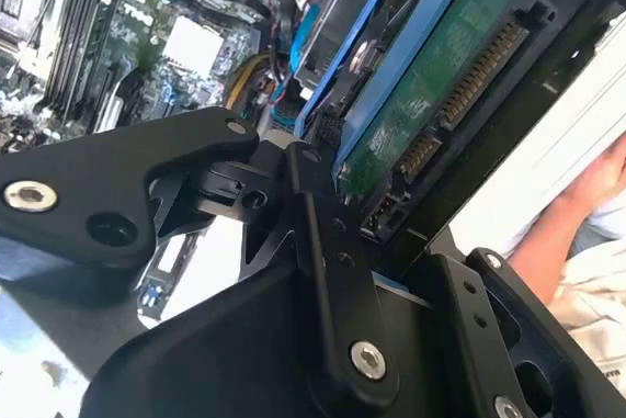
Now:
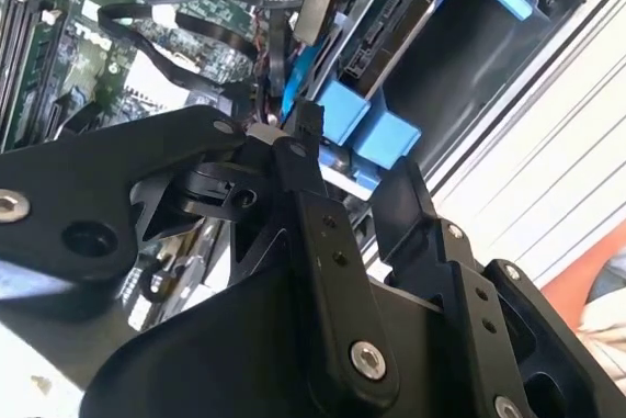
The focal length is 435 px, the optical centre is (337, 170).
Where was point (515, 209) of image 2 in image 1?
hidden
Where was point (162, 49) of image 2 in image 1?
[193, 23]
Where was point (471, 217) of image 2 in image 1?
hidden
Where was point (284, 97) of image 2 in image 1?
[291, 51]
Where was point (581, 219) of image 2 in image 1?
[549, 168]
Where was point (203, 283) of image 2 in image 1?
hidden
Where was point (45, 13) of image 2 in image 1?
out of view
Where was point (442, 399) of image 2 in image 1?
on the gripper
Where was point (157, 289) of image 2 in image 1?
hidden
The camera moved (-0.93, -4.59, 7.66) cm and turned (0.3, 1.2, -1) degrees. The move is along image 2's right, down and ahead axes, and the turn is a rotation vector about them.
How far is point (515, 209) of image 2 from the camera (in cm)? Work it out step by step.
In image 1: hidden, so can't triangulate
Depth by eye ≈ 42.9 cm
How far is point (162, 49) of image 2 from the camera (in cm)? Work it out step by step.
In image 1: (193, 23)
Lens distortion: small
Without the rotation = (193, 23) rotated by (-0.3, -1.2, 1) degrees = (186, 22)
Parallax in y = 22 - 49 = -27 px
Pixels from centre = 22 - 170 = -148 px
Depth = (focal length * move down - pixels from centre * move ahead) / parallax = (435 * (-4.59) - (-148) * 7.66) / (-27) = (-1996.65 - (-1133.68)) / (-27) = -862.97 / (-27) = 32.0 cm
